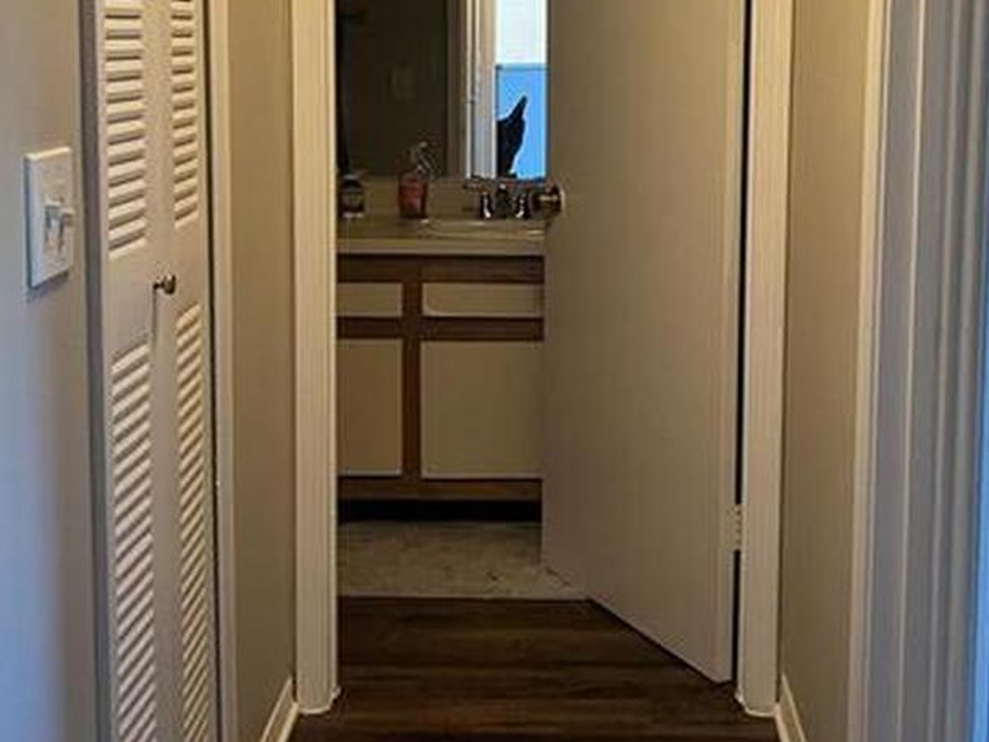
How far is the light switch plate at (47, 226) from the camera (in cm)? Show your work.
Edge pixels: (49, 148), (53, 283)
Physical size: about 13.0 cm
Size in pixels = sqrt((53 - 49)^2 + (283 - 148)^2) = 135 px
Focal length: about 1240 px
Depth = focal length * physical size / size in pixels = 1240 * 13.0 / 135 = 119.4 cm
